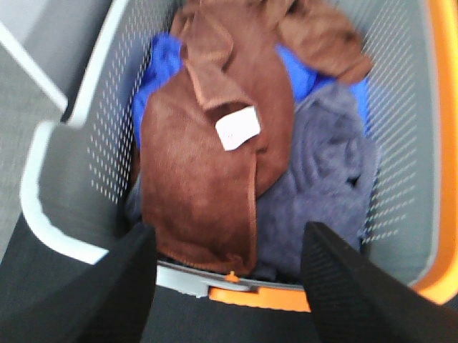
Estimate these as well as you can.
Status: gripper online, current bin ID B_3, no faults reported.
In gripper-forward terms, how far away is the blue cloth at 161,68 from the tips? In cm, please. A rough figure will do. 28 cm forward.
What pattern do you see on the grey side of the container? Rows of small dots
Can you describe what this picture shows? A grey and orange container holds crumpled brown, blue and greyish cloths, with two dark gripper fingers at the bottom of the view.
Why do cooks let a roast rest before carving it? Resting helps the meat hold on to its juices when it is cut.
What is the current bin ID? B_3
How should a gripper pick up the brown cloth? Pinch a raised fold and lift slowly
